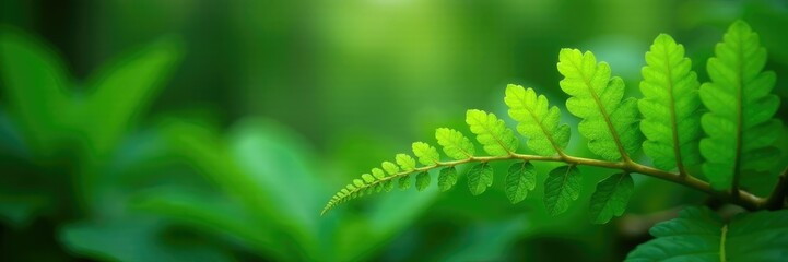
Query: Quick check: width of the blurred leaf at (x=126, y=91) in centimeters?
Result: 2.6 cm
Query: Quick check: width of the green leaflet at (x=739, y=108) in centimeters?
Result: 1.8 cm
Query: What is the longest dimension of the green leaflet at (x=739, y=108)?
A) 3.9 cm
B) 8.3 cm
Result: A
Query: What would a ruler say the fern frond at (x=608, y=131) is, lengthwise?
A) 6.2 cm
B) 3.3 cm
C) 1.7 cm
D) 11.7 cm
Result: D
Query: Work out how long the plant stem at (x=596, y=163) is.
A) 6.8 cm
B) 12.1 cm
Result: B
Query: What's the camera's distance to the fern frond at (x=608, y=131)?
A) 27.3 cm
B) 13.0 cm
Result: A
